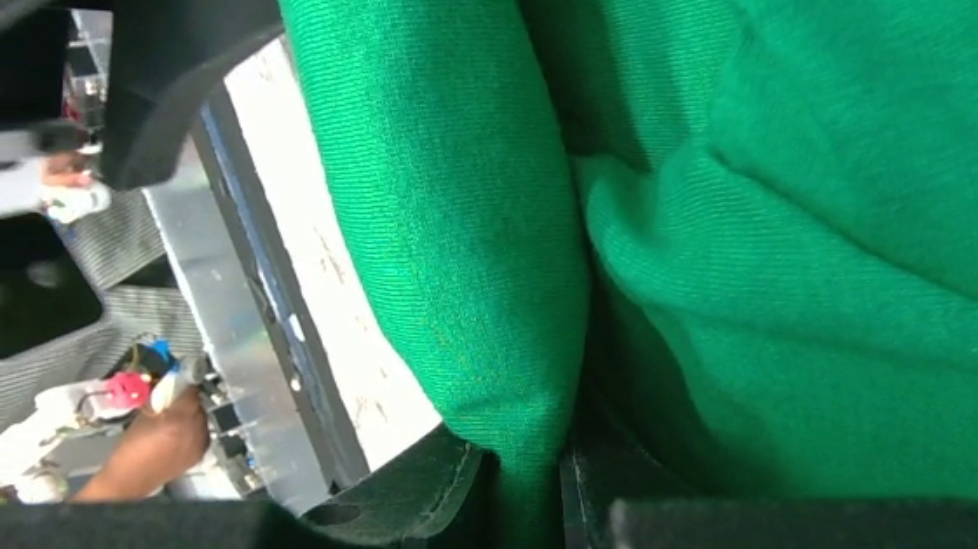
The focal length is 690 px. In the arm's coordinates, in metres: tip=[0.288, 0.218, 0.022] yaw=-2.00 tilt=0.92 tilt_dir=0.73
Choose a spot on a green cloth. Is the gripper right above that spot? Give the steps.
Green cloth: pixel (823, 88)
Spot straight below the gripper: (547, 376)
Offset right in the image ≈ 0.054 m
Offset up in the image ≈ 0.074 m
Image right, in the arm's axes = (cos(yaw), sin(yaw)) = (cos(-2.00), sin(-2.00)) = (-0.416, -0.909)
Image up, in the arm's axes = (-sin(yaw), cos(yaw)) = (0.909, -0.416)
Move = offset right * image right + offset up * image up = 0.054 * (-0.416, -0.909) + 0.074 * (0.909, -0.416) = (0.045, -0.080) m
New position = tip + move = (0.288, 0.218) + (0.045, -0.080) = (0.333, 0.138) m
Length of the move = sqrt(0.045^2 + (-0.080)^2) = 0.092 m
Lined up (within 0.02 m)? 0.092 >= 0.02, so no
